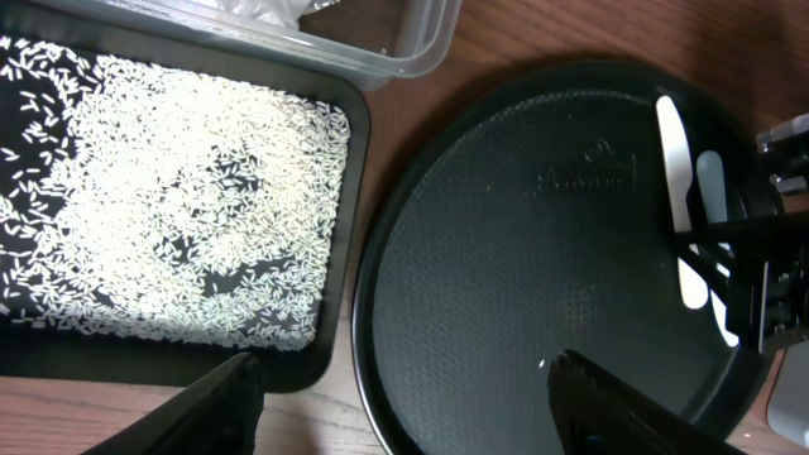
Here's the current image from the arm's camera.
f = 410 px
1. Do you know how far the fingertips are from the shallow black tray near 41,353 in cm? No need to be exact. Don't use digits.
twenty-six centimetres
